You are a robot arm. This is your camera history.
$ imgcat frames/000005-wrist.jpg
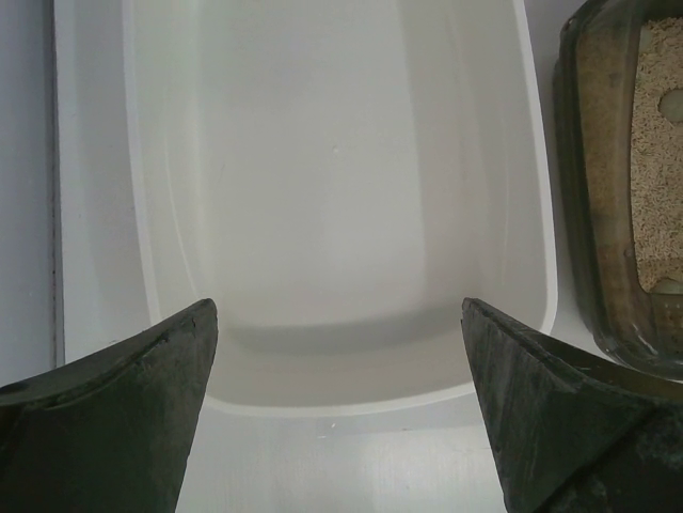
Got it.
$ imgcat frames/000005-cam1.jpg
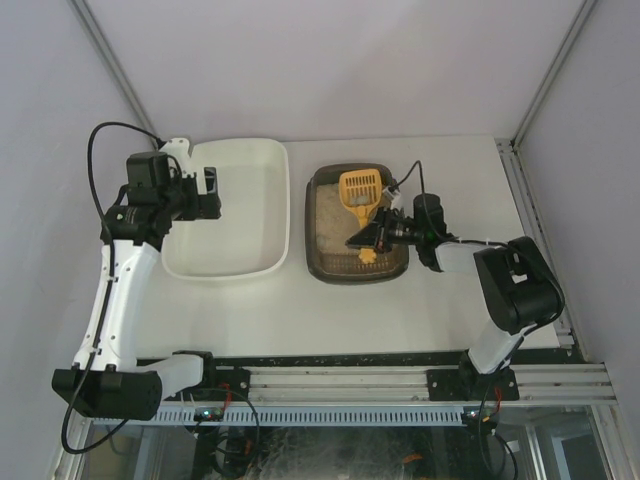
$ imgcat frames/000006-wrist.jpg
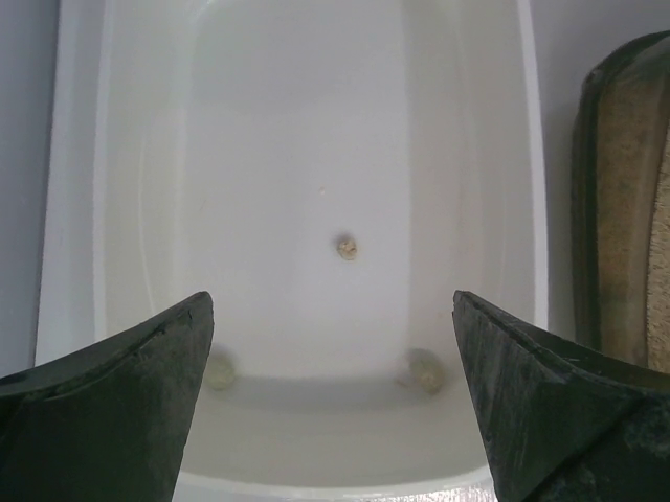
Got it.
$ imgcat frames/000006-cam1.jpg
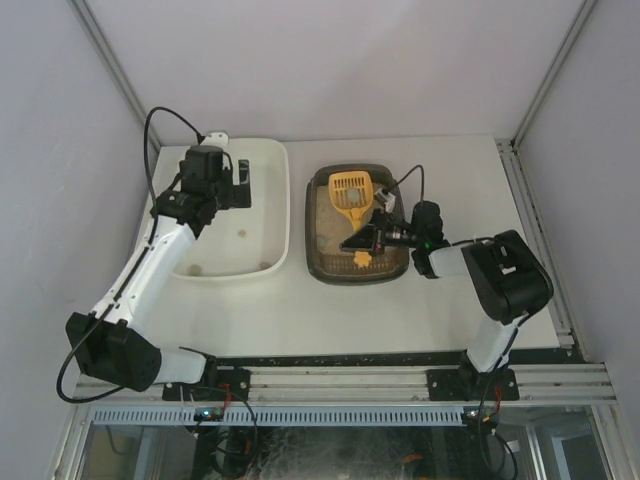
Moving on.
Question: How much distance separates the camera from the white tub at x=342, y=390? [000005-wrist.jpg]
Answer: roughly 348 mm

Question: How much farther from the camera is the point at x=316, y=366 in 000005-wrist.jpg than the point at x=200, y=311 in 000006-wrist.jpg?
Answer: 264 mm

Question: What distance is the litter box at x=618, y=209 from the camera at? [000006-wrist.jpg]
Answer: roughly 286 mm

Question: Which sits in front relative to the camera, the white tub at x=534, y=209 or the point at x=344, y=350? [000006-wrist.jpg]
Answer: the white tub at x=534, y=209

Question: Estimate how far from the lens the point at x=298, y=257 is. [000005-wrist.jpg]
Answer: roughly 419 mm

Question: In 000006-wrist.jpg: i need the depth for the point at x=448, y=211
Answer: roughly 374 mm

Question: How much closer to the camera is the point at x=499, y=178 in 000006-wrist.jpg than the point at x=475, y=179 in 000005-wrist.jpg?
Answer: 82 mm

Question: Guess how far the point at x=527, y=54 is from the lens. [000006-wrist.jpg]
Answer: roughly 291 mm

